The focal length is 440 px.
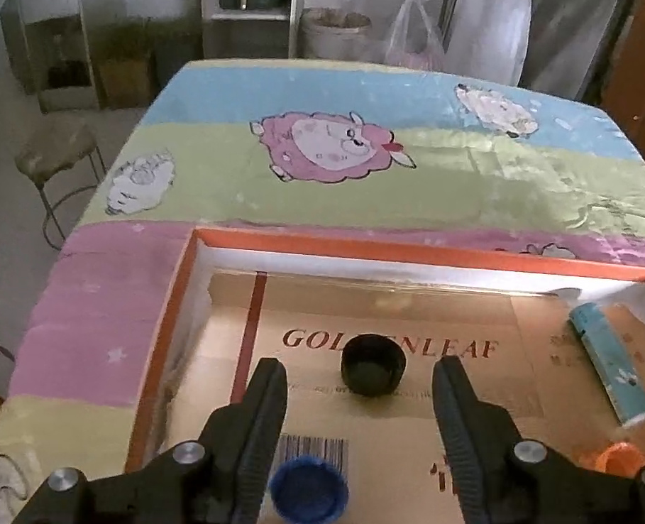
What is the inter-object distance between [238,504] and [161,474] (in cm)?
1.5

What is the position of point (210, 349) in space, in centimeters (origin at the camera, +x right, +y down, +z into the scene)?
(-5.6, 4.4, 21.0)

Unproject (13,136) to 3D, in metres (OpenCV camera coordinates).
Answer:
(-1.330, -0.518, 1.458)

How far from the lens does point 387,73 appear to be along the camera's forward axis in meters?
0.45

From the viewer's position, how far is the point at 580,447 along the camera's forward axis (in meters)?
0.18

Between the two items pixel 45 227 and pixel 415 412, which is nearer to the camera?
pixel 415 412

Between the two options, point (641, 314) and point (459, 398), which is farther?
point (641, 314)

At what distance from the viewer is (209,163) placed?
0.32 metres

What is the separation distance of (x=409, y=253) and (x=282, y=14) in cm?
146.3

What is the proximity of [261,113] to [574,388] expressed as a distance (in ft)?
1.08

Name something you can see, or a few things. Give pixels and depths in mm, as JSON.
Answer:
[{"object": "orange-rimmed cardboard box", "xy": [187, 300], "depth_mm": 216}, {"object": "stool", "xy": [56, 158], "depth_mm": 941}, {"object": "blue cap", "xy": [308, 492], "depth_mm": 154}, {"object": "orange cap", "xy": [614, 456], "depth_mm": 164}, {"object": "light blue tube", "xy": [609, 362], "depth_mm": 200}, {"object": "black cap", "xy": [373, 364], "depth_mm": 199}]

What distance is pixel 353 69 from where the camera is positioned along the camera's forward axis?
17.72 inches

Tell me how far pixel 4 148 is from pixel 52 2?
61.3 centimetres

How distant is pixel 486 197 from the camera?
1.016 ft

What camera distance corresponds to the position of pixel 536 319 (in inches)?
9.16

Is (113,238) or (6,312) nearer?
(113,238)

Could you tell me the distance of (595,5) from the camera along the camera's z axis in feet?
3.08

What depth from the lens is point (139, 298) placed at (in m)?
0.23
